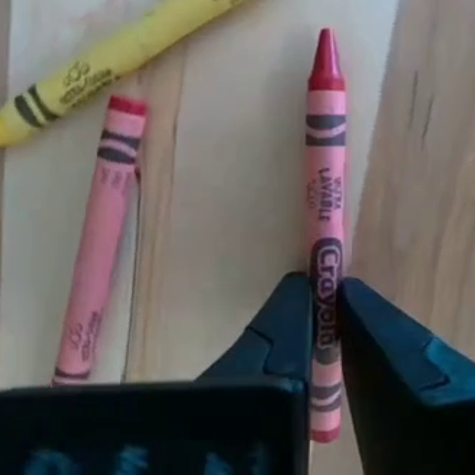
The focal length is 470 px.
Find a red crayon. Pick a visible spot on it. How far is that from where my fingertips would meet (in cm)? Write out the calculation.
Where the fingertips would meet: pixel (335, 296), depth ~ 10.9 cm
Red crayon: pixel (326, 135), depth ~ 9.1 cm
Forward = object depth - fingertip depth = 9.1 - 10.9 = -1.8 cm
Right of the fingertips ~ -0.3 cm
Down from the fingertips ~ -3.4 cm
Straight-line distance = sqrt(forward**2 + right**2 + down**2) = sqrt((-1.8)**2 + (-0.3)**2 + (-3.4)**2) = 3.9 cm
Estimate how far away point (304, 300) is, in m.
0.09
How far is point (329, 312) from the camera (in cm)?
9.9
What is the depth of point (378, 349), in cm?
7.3
